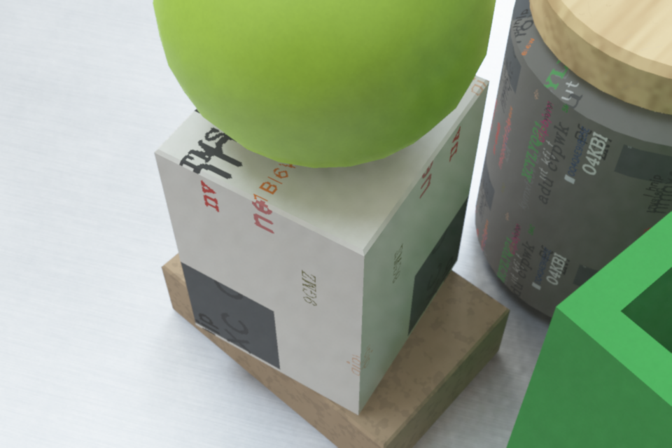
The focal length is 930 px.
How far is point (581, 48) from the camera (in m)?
0.22
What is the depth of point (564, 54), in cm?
23.0
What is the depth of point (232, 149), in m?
0.21
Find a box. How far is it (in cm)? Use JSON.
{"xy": [319, 246], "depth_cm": 20.2}
